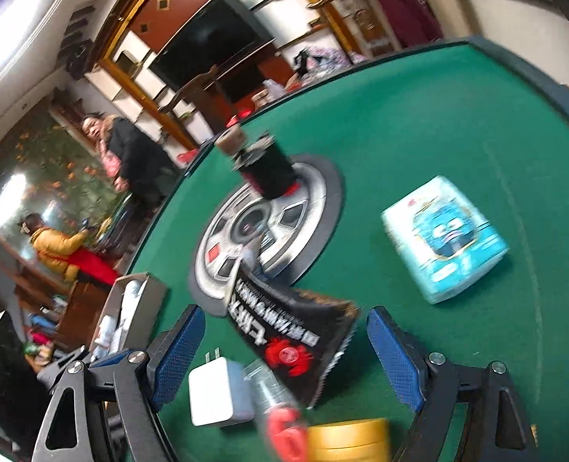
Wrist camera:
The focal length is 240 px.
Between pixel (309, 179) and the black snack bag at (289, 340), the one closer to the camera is the black snack bag at (289, 340).
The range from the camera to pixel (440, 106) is 8 in.
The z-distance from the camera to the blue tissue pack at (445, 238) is 5 in.
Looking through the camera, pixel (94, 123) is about 46 in away.
